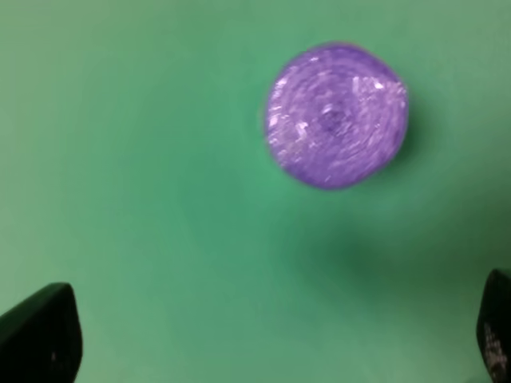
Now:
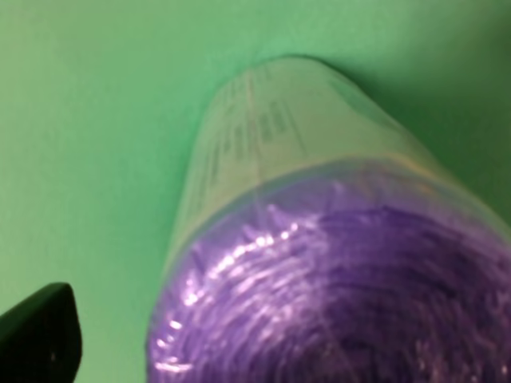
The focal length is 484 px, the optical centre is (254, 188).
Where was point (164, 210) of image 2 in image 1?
[232, 146]
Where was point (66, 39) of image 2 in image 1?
[195, 45]
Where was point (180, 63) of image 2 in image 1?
[252, 62]
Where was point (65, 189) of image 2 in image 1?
[179, 129]
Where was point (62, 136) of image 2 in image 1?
[183, 97]
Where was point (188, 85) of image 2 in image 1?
[255, 74]
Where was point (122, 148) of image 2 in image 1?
[214, 107]
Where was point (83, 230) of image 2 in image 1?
[184, 155]
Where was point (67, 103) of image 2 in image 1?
[189, 79]
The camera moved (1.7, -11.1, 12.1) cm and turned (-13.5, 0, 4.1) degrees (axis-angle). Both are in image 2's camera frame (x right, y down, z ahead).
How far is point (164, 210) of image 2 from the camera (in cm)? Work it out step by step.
Same point in image 1: (232, 146)
Lens distortion: small
Without the rotation = (232, 146) rotated by (13.5, 0, -4.1) degrees = (224, 28)
Shift in y = 28 - 210 = -182 px
Pixels from centre = 28 - 188 = -160 px
Depth = (focal length * move down - pixels from centre * move ahead) / shift = (484 * (-11.1) - (-160) * 12.1) / (-182) = (-5372.4 - (-1936)) / (-182) = -3436.4 / (-182) = 18.9 cm
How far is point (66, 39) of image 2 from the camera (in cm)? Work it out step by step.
Same point in image 1: (195, 45)
Lens distortion: small
Without the rotation = (195, 45) rotated by (13.5, 0, -4.1) degrees = (173, -86)
Shift in y = -86 - 39 = -125 px
Pixels from centre = -86 - 188 = -274 px
Depth = (focal length * move down - pixels from centre * move ahead) / shift = (484 * (-11.1) - (-274) * 12.1) / (-125) = (-5372.4 - (-3315.4)) / (-125) = -2057 / (-125) = 16.5 cm
